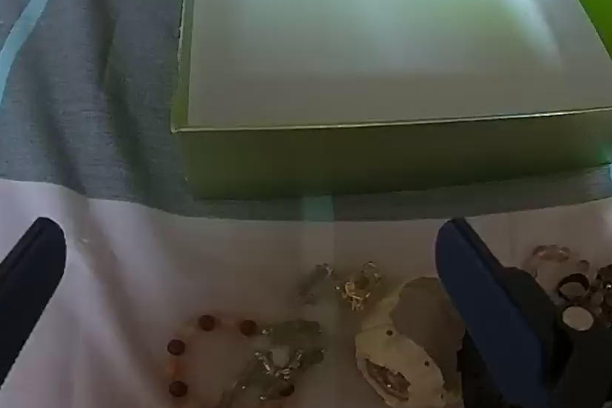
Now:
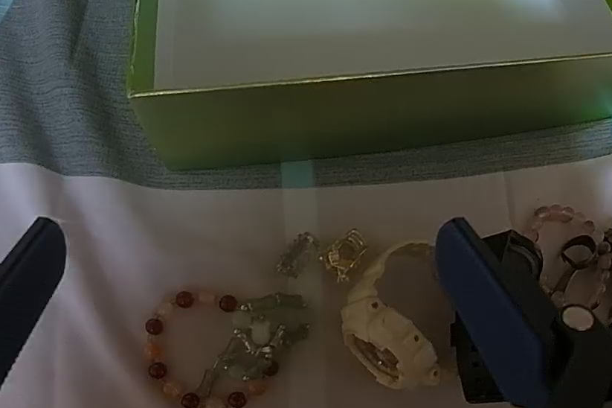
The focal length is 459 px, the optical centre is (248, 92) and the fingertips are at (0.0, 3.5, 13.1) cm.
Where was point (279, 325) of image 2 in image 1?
[297, 349]
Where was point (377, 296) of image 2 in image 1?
[391, 325]
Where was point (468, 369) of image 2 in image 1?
[471, 394]
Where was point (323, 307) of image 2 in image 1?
[337, 333]
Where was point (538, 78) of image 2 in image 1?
[542, 128]
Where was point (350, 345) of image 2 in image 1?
[363, 370]
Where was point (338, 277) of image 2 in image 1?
[353, 306]
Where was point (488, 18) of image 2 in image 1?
[496, 65]
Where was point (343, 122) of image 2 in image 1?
[367, 164]
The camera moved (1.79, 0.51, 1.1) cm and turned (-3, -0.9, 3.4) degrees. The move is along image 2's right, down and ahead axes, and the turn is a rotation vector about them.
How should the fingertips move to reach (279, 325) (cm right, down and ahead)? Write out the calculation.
In image 1: (297, 349)
Lens distortion: too large to triangulate
Depth ≈ 17.7 cm
Right of the camera ≈ 1.3 cm
Down from the camera ≈ 9.9 cm
From the fingertips = (right, down, depth) − fingertips = (1.3, 9.9, 17.7) − (0.0, 3.5, 13.1) = (1.3, 6.4, 4.6) cm
Between the fingers? no
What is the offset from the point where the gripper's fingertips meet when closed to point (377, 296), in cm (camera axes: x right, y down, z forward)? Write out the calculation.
In image 1: (391, 325)
Lens distortion: too large to triangulate
Depth ≈ 16.5 cm
Right of the camera ≈ 5.2 cm
Down from the camera ≈ 8.2 cm
From the fingertips = (right, down, depth) − fingertips = (5.2, 8.2, 16.5) − (0.0, 3.5, 13.1) = (5.2, 4.7, 3.4) cm
Between the fingers? no
